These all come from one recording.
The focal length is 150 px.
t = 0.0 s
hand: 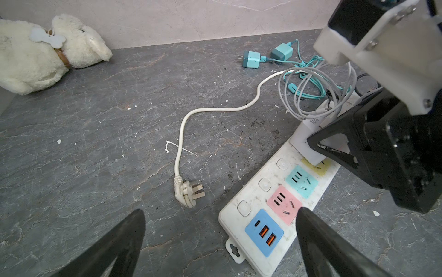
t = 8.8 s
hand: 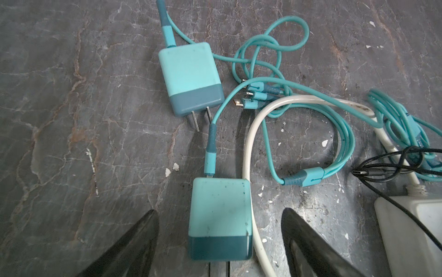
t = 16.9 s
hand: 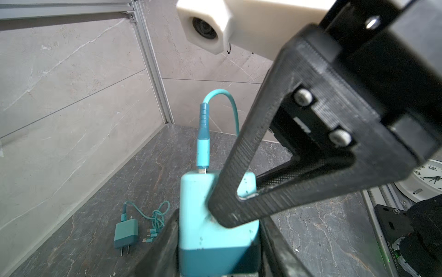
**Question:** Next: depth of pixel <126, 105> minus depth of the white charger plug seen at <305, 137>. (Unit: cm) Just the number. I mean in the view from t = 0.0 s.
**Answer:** 13.7

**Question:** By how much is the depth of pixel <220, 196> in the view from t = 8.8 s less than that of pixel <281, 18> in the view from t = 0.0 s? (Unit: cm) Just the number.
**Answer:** 45.8

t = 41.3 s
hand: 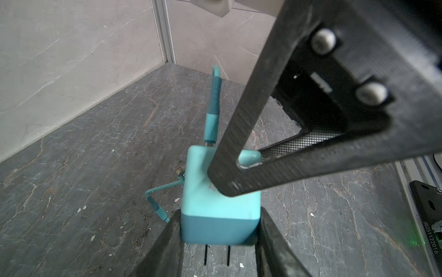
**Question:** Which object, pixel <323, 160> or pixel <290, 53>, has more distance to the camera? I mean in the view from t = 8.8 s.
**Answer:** pixel <290, 53>

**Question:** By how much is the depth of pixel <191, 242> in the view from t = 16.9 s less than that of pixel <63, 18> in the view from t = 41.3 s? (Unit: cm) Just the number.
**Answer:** 26.0

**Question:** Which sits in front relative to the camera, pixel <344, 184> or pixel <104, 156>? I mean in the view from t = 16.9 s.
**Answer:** pixel <344, 184>

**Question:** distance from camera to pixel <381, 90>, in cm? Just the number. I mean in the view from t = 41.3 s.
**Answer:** 4.6

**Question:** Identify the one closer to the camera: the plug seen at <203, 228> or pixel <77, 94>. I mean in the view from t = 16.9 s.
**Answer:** plug seen at <203, 228>

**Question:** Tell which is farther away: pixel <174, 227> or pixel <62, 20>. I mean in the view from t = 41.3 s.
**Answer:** pixel <62, 20>

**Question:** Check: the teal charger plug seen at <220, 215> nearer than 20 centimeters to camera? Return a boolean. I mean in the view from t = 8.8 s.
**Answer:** true

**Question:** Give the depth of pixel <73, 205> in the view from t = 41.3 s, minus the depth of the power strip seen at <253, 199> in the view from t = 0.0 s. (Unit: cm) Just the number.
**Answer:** 5.0

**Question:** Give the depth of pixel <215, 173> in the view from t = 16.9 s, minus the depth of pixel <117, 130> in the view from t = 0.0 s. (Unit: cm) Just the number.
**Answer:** -22.0

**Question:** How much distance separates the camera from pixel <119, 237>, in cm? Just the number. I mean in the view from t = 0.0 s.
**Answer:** 7.7

